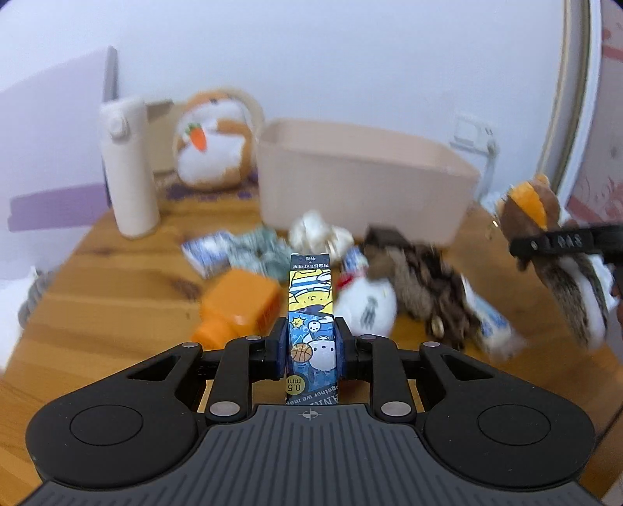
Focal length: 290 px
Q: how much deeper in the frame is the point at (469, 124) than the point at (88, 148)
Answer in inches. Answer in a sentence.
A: The difference in camera distance, the point at (469, 124) minus the point at (88, 148), is 7.0 inches.
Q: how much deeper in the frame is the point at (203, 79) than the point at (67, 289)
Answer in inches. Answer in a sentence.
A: The difference in camera distance, the point at (203, 79) minus the point at (67, 289), is 9.5 inches.
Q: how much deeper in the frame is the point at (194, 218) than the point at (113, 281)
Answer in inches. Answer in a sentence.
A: The difference in camera distance, the point at (194, 218) minus the point at (113, 281), is 4.9 inches.
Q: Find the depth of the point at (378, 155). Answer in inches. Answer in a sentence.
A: The point at (378, 155) appears at a camera distance of 19.2 inches.
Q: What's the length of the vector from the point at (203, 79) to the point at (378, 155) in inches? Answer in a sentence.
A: The actual distance between the point at (203, 79) and the point at (378, 155) is close to 15.3 inches.
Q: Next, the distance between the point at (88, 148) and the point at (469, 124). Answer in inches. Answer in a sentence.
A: Taking depth into account, the point at (88, 148) and the point at (469, 124) are 35.0 inches apart.
